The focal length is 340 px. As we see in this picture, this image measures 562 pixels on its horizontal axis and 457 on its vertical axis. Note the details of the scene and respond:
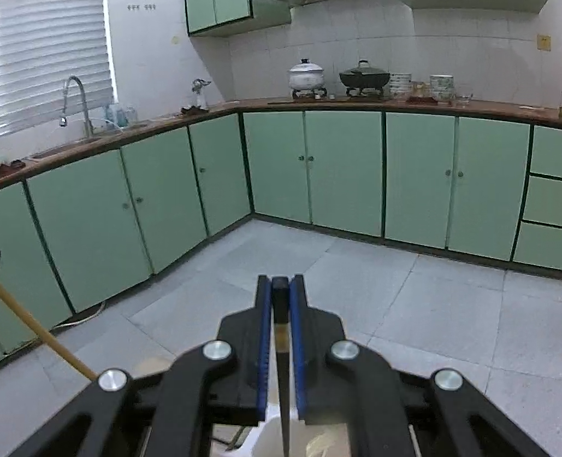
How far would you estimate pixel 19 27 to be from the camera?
117.4 cm

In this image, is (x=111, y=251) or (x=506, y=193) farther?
(x=111, y=251)

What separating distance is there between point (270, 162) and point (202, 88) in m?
0.883

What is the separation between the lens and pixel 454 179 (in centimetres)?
143.5

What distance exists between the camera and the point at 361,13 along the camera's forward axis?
1.787 meters

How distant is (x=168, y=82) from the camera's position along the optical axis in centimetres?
211.0

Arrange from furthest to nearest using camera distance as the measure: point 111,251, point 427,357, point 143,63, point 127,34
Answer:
point 143,63 > point 127,34 > point 111,251 > point 427,357

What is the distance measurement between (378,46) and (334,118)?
0.684m

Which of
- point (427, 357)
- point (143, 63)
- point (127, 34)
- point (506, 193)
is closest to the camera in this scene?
point (427, 357)

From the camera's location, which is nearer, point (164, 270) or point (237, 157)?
point (164, 270)

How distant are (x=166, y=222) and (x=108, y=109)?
2.778 ft

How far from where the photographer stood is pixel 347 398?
0.237 feet

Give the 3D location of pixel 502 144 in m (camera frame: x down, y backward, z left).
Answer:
(-0.354, -1.218, -0.988)

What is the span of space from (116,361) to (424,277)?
1.446 m

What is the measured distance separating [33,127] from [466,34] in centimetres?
254.0

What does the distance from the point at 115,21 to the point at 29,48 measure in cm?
61.5

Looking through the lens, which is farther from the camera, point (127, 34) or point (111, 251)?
point (127, 34)

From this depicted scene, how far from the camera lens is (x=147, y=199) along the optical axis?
1577 mm

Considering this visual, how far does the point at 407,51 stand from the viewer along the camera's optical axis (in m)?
1.738

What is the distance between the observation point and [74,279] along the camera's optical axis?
1.341m

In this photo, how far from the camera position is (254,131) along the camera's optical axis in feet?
6.652

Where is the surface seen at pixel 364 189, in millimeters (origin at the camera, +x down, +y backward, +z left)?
(-206, -1754, -449)

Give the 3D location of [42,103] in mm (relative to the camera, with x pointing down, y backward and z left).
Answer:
(-681, -1444, 1358)
